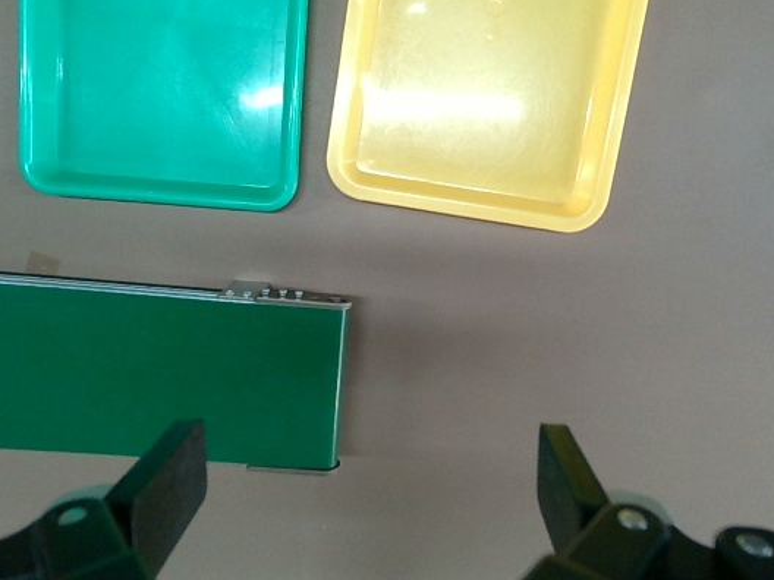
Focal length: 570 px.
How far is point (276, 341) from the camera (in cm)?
49.5
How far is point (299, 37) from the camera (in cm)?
51.3
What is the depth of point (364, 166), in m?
0.55
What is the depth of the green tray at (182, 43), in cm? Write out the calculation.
True span ~ 25.2 cm
Edges: (21, 43), (304, 43)
Apparent span = 304 - 21 = 283 px
Distance = focal length * true span / apparent span = 570 * 25.2 / 283 = 50.8 cm
